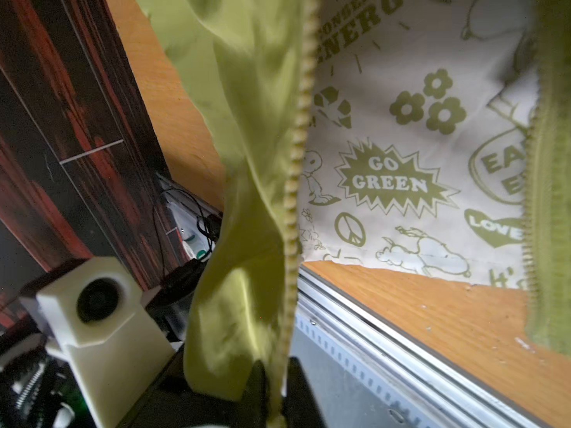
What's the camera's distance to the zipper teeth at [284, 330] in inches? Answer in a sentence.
It's roughly 3.3in from the lens.
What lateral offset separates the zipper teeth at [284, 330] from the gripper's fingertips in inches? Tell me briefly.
Looks like 0.2in right.
